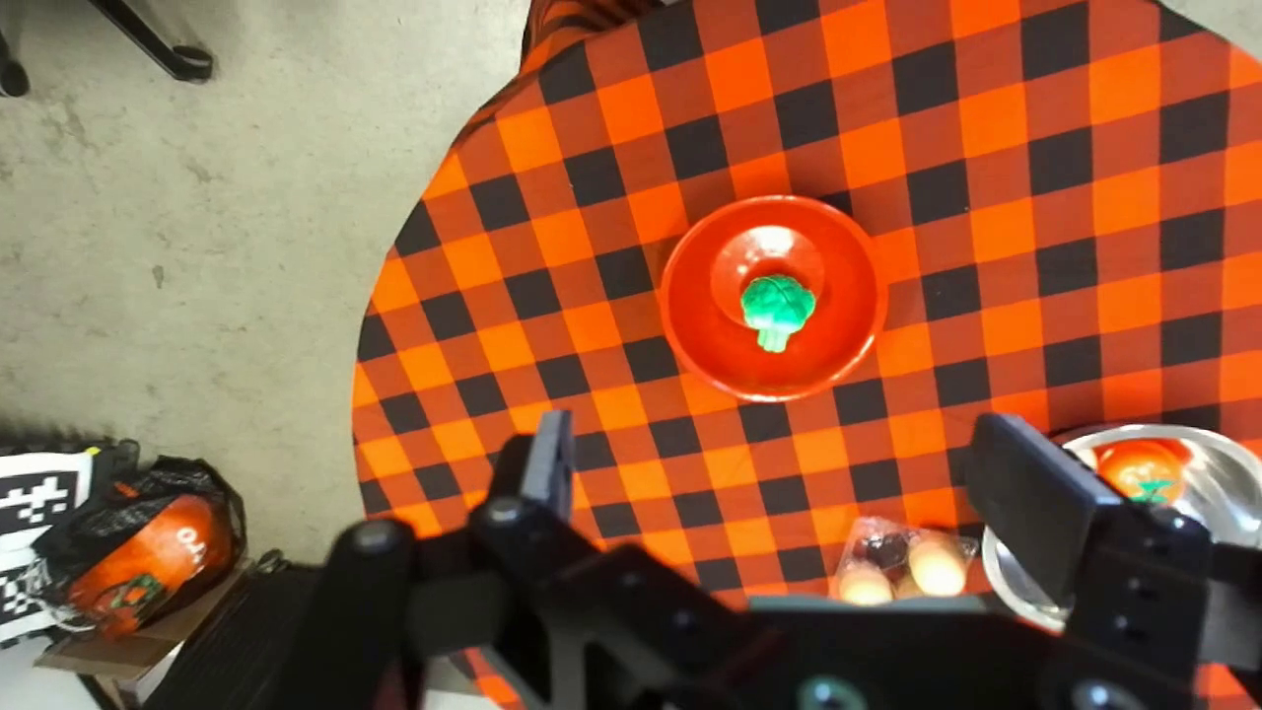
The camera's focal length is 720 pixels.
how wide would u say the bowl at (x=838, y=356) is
I'd put it at 16.2 centimeters.
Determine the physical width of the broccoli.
It's about 5.1 centimeters across.
